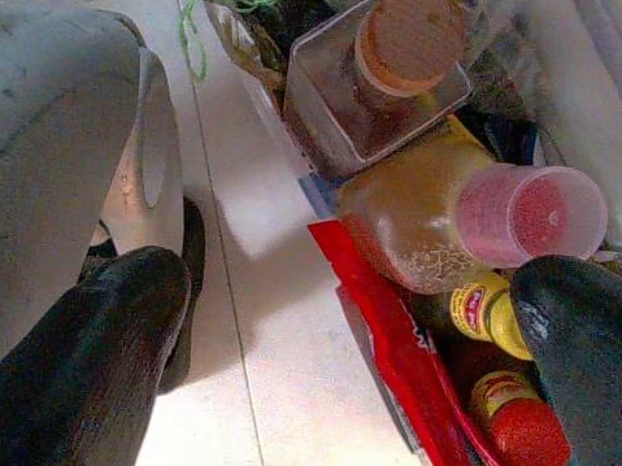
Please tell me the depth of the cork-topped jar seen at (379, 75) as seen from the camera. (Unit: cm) Around 21.2 cm.
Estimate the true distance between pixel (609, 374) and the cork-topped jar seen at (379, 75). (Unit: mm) Around 162 mm.
